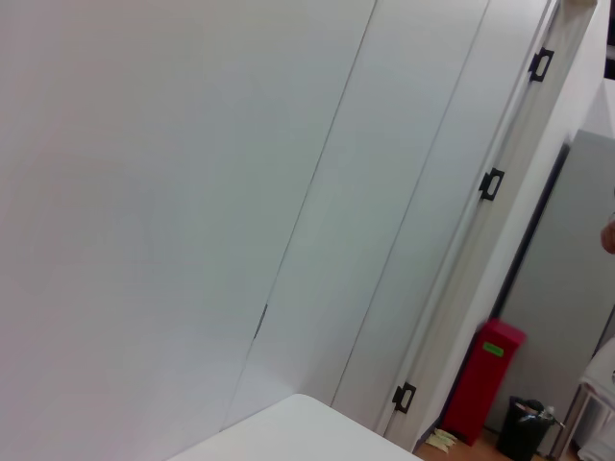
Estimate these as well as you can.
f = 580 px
Q: Please tell me the depth of the red bin near x=484, y=380 as seen from the camera. In cm, please. Just the number.
A: 292.1
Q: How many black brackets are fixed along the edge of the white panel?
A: There are three black brackets along the edge.
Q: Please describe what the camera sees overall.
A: The view is tilted and mostly filled by pale wall panels, with the corner of a table at the bottom. On the right, past the panel edge, there is a tall red container and a dark bin on a brownish floor. Part of a person or their clothing seems to show at the far right edge.
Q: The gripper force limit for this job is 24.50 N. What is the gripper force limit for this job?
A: 24.50 N
Q: What depth would a depth sensor at the camera report for pixel x=445, y=32 (cm)? Just the number.
A: 86.5
Q: Could you estimate how far pixel x=143, y=74 is from the camera (cm)? Just the number.
A: 38.1
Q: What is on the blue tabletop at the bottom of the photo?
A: The tabletop is white, not blue, and its visible part is empty.
